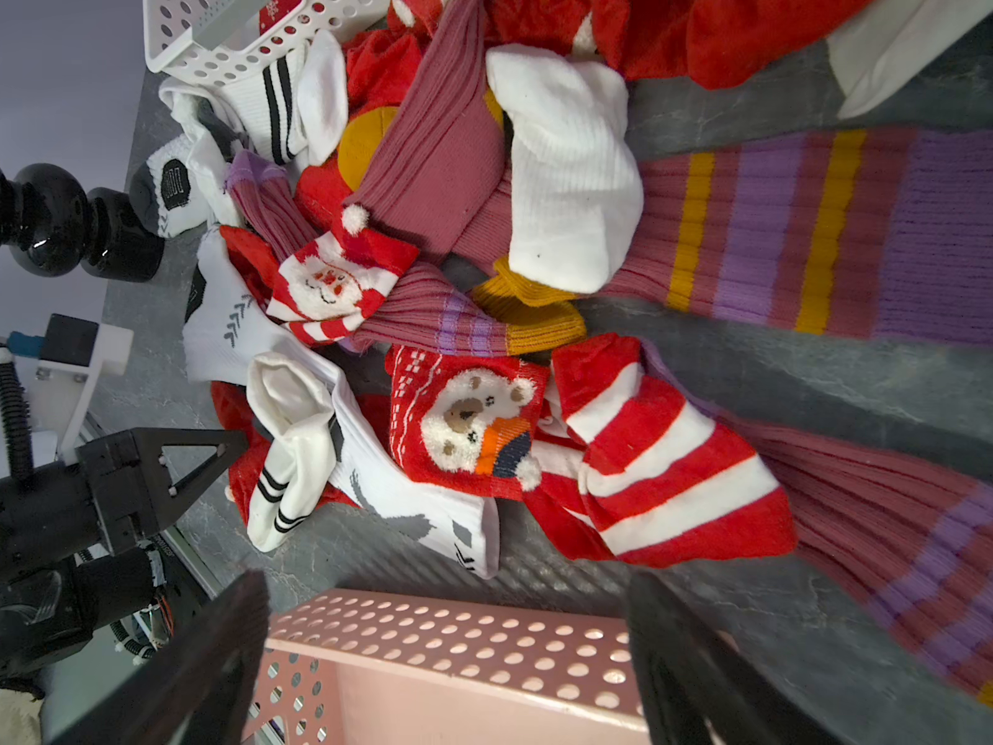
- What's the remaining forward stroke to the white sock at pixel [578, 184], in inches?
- 6.1 in
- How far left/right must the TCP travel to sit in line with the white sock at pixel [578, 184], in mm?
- right: 64 mm
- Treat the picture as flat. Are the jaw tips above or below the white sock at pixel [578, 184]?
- below
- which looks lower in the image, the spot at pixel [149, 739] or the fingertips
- the spot at pixel [149, 739]
